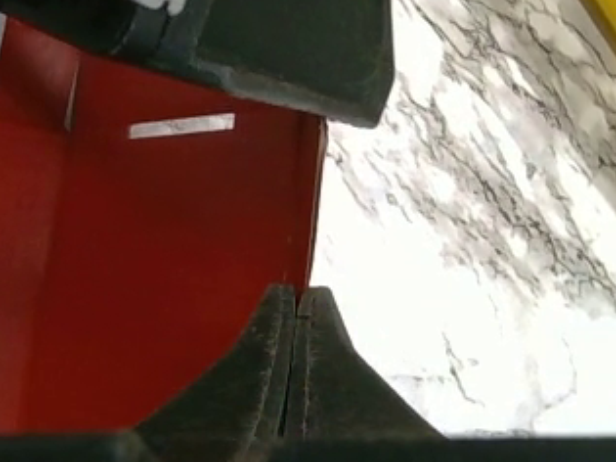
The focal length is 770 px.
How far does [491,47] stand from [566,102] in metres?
0.044

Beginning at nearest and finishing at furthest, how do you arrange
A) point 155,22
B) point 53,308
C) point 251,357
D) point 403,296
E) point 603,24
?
1. point 155,22
2. point 251,357
3. point 53,308
4. point 403,296
5. point 603,24

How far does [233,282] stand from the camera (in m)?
0.175

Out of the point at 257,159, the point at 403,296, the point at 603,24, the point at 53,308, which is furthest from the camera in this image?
the point at 603,24

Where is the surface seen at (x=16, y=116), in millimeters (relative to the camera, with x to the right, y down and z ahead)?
(-79, -31, 209)

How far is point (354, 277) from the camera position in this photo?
0.839ft

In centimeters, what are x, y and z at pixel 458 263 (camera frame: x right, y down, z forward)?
(5.5, 1.2, 27.8)

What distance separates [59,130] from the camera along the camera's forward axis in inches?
8.42

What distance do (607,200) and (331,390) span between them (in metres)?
0.261

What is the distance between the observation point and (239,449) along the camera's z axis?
7.6 centimetres

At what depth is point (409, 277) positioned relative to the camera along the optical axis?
10.51 inches

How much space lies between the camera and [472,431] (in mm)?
273

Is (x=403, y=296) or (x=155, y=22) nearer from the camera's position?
(x=155, y=22)

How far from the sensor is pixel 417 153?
0.274m

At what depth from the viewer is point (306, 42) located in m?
0.124

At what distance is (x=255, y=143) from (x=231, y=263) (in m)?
0.028

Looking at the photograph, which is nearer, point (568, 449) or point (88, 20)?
point (568, 449)

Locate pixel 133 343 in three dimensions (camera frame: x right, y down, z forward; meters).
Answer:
(-0.043, 0.028, 0.193)

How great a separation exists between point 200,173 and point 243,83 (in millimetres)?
81

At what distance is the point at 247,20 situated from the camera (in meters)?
0.110

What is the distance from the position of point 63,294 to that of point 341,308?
0.089 metres

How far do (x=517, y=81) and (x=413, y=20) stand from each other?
0.054 metres

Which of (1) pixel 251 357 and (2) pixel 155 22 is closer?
(2) pixel 155 22
